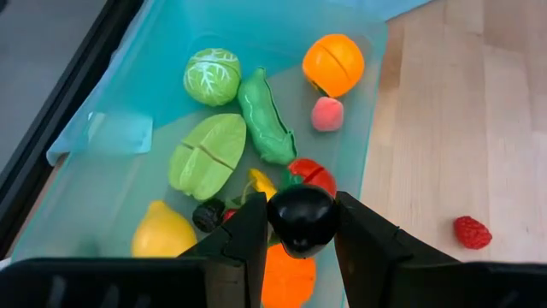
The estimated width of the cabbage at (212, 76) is 4.6 cm.
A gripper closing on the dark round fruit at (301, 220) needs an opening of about 2.3 cm.
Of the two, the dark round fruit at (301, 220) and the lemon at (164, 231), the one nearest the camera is the dark round fruit.
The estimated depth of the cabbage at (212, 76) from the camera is 22.3 cm.
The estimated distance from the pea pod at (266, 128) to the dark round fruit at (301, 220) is 14.2 cm.
